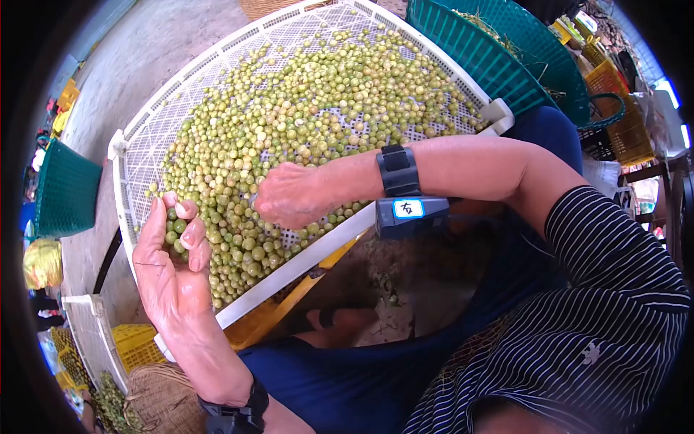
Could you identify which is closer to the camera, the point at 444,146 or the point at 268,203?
the point at 444,146

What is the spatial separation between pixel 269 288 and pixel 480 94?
512mm

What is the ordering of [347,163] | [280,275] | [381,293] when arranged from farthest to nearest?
[381,293] > [280,275] > [347,163]

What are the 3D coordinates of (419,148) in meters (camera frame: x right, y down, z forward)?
(0.058, -0.081, 0.206)

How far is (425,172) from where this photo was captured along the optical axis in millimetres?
205

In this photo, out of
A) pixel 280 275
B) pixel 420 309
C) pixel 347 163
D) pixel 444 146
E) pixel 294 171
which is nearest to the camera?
pixel 444 146

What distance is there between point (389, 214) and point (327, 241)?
0.125 metres

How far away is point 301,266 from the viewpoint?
0.290 metres

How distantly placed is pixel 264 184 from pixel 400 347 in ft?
1.073

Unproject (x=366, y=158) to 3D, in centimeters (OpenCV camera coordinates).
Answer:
(0.6, -7.4, 22.2)

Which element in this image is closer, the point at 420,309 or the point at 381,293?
the point at 420,309

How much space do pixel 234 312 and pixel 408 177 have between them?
0.299m

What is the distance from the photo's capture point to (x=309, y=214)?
24.0 cm

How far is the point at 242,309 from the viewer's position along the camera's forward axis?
276 millimetres

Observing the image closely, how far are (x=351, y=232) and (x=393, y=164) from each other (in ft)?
0.395

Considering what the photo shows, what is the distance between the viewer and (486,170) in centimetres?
19.2

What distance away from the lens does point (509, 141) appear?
18.2 cm

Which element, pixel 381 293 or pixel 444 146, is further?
pixel 381 293

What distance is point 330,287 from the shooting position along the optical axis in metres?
0.643

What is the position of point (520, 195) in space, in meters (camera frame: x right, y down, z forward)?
(0.171, -0.037, 0.191)

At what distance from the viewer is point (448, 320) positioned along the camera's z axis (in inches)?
16.06

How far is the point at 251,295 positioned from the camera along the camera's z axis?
27.9 cm

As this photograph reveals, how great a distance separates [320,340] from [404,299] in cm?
33.9
